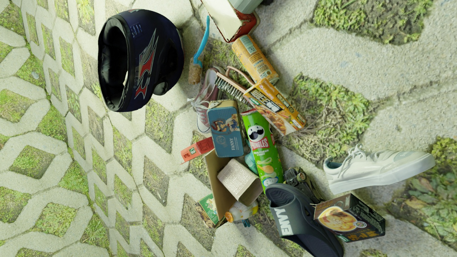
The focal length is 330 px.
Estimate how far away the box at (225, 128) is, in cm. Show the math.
Edges: (221, 99), (229, 157)
Physical size parallel to the image plane ≈ 16.8 cm
Apparent size = √((229 − 221)² + (157 − 99)²) = 59 px
Distance = focal length × physical size ÷ apparent size = 330 × 16.8 ÷ 59 = 94.0 cm
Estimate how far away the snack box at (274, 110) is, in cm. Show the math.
Edges: (253, 85), (296, 130)
Physical size parallel to the image plane ≈ 15.4 cm
Apparent size = √((296 − 253)² + (130 − 85)²) = 62 px
Distance = focal length × physical size ÷ apparent size = 330 × 15.4 ÷ 62 = 82.0 cm
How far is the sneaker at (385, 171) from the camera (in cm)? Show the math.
Edges: (325, 176), (433, 156)
Physical size parallel to the image plane ≈ 22.2 cm
Apparent size = √((433 − 325)² + (176 − 156)²) = 110 px
Distance = focal length × physical size ÷ apparent size = 330 × 22.2 ÷ 110 = 66.6 cm
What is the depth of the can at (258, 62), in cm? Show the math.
Edges: (239, 37), (274, 84)
Physical size parallel to the image plane ≈ 14.9 cm
Apparent size = √((274 − 239)² + (84 − 37)²) = 59 px
Distance = focal length × physical size ÷ apparent size = 330 × 14.9 ÷ 59 = 83.3 cm
